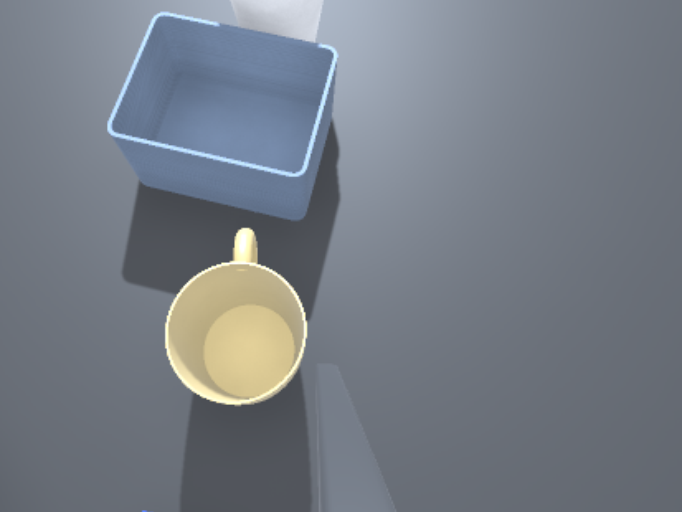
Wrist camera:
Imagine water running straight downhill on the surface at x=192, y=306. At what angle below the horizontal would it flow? 87 degrees
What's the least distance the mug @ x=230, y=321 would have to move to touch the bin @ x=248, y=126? 2.8 centimetres
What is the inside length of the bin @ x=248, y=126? 11.5 centimetres
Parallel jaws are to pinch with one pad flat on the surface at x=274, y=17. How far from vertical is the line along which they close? 84 degrees
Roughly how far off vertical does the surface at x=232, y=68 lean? 0 degrees
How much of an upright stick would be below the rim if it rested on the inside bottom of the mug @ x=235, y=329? 7.4 centimetres
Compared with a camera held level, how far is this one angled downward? 73 degrees
